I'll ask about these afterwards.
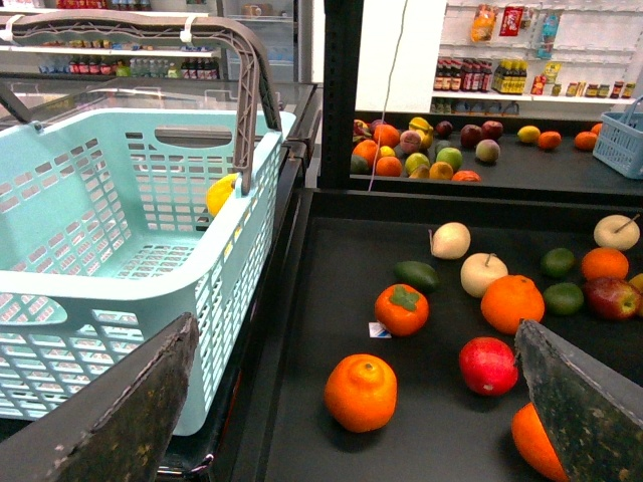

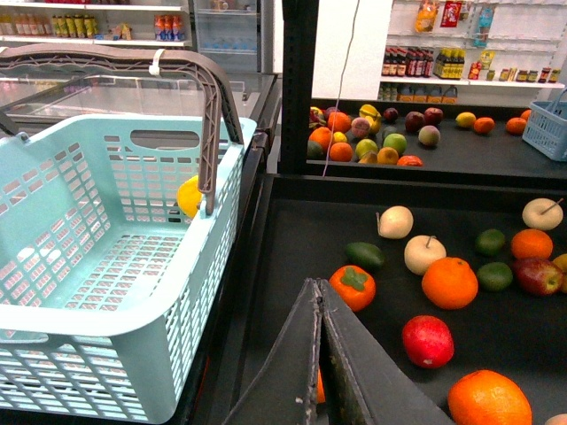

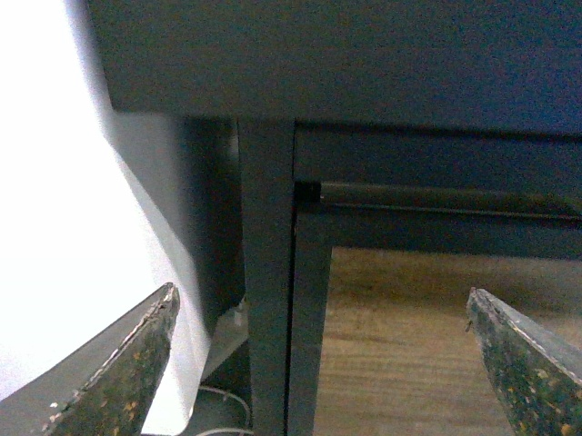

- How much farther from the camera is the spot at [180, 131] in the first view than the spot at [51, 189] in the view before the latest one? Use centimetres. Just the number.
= 7.1
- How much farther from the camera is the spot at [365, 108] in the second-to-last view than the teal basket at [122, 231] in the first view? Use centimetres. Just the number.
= 106.2
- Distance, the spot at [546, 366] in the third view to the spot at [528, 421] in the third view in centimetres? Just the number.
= 1.5
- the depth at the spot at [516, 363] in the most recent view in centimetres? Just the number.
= 8.2
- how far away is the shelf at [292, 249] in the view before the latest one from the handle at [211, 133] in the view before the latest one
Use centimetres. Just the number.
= 54.4
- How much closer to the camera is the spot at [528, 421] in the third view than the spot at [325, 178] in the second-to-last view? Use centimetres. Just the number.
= 88.8
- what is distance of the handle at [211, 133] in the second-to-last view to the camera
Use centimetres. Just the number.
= 28.7
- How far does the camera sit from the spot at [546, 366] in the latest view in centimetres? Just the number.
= 7.4
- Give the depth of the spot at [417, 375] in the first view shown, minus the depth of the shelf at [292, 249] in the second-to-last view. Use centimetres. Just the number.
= -21.8
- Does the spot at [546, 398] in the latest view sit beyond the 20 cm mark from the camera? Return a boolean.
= false
